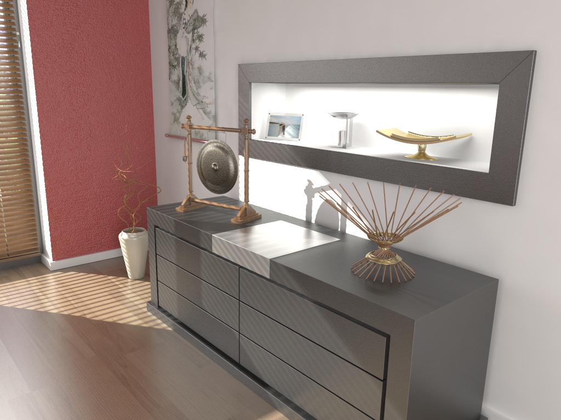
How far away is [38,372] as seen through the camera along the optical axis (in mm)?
2147

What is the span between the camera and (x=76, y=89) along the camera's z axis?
3227mm

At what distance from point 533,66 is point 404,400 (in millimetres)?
1122

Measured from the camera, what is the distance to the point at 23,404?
6.33ft

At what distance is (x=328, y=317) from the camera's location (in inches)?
64.9

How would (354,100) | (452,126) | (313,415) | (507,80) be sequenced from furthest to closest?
(354,100) → (452,126) → (313,415) → (507,80)

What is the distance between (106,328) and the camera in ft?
8.35

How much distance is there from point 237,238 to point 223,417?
717 mm

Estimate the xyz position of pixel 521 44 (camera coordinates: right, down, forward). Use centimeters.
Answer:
(78, -54, 158)

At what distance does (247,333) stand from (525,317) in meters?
1.06

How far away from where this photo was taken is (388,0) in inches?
76.3

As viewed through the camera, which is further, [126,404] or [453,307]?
[126,404]

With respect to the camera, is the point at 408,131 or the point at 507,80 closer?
the point at 507,80

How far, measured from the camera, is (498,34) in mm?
1632

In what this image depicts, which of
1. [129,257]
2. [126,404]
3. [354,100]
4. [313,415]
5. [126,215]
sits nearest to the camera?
[313,415]

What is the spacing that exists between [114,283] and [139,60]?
1576 millimetres

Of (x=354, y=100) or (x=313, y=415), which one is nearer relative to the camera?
(x=313, y=415)

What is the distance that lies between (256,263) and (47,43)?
86.0 inches

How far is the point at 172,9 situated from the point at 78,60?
0.71 metres

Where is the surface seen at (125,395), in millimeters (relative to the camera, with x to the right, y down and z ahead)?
(-640, 764, 2002)

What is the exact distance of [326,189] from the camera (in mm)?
2352

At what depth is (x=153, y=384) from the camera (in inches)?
81.8

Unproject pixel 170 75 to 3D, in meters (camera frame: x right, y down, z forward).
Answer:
(-0.75, -0.92, 3.31)
